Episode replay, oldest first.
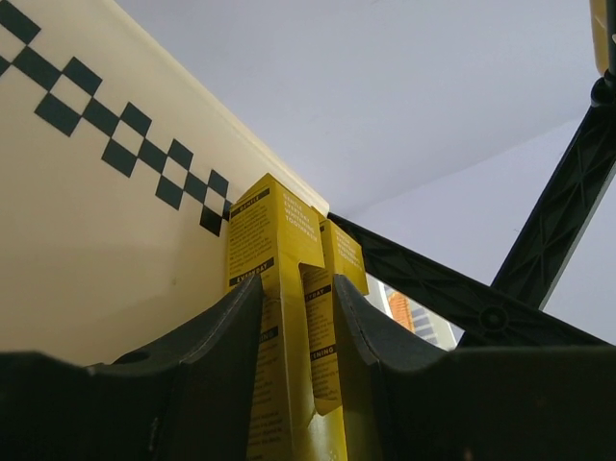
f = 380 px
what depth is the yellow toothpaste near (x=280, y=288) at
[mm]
about 149 millimetres
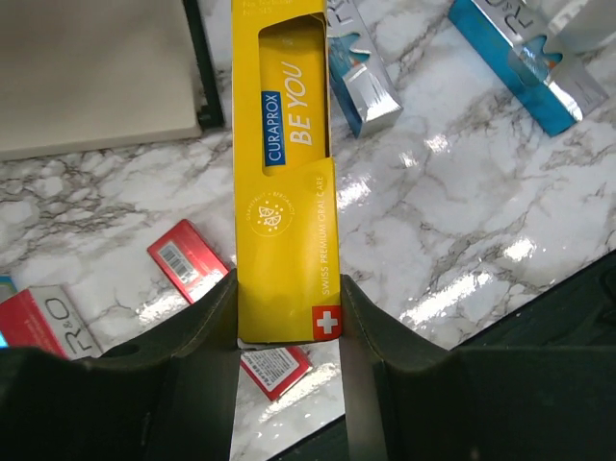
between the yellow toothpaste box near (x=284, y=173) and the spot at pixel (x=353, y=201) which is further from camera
the spot at pixel (x=353, y=201)
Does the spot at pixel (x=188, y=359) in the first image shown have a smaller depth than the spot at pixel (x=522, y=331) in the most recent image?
yep
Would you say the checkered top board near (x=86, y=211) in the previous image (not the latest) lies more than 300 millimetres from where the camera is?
nope
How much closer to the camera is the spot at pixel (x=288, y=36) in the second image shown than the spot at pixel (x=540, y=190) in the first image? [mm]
598 millimetres
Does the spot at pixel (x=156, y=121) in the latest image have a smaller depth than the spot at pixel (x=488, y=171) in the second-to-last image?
yep
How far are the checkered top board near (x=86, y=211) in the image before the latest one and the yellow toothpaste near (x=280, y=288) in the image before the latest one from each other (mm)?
about 73 millimetres
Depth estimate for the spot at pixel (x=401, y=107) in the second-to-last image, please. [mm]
about 541 millimetres
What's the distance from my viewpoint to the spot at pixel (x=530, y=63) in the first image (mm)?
about 514 millimetres
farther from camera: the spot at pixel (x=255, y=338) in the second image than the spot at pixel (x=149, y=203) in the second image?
nope
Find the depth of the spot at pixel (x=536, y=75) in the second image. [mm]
about 387 millimetres
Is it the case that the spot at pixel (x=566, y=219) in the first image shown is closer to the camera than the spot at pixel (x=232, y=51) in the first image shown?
yep
